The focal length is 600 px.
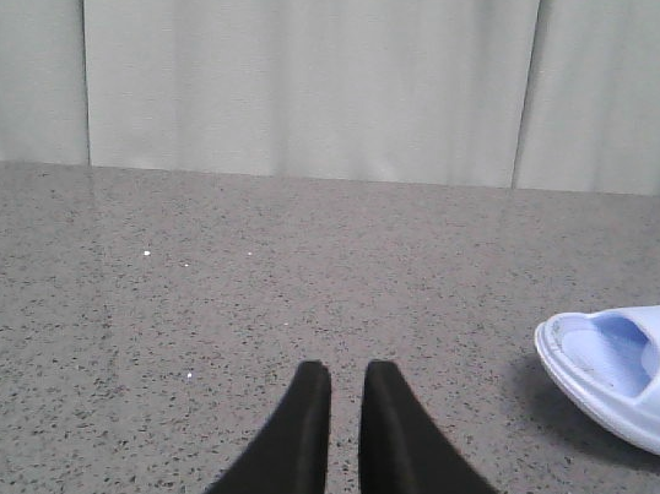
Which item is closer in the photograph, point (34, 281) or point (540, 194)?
point (34, 281)

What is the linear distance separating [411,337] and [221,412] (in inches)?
4.96

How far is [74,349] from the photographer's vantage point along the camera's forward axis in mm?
331

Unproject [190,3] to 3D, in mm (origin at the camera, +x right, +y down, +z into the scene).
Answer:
(-121, -213, 530)

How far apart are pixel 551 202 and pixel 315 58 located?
27.9 centimetres

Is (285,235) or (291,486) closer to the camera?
(291,486)

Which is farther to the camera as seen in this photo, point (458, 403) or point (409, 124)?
point (409, 124)

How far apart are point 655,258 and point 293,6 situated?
394mm

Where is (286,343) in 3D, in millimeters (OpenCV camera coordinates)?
(-25, 56, 350)

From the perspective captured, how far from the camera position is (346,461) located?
0.271 metres

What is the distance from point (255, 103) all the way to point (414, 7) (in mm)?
175

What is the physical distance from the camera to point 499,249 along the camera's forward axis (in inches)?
19.55

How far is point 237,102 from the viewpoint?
581mm

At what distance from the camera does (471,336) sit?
1.220 feet

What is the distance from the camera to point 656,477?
0.904ft

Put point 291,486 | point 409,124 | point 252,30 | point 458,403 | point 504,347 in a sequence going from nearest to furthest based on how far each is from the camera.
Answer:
point 291,486, point 458,403, point 504,347, point 252,30, point 409,124

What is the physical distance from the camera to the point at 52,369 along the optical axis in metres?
0.314

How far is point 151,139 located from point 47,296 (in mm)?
246

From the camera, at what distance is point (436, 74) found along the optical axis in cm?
59.0

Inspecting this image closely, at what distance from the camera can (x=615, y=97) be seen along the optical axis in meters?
0.627

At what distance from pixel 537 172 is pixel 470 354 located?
353 millimetres

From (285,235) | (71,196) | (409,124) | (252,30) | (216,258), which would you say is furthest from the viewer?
(409,124)

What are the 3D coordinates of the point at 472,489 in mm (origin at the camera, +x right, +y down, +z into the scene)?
(17, 29, 74)
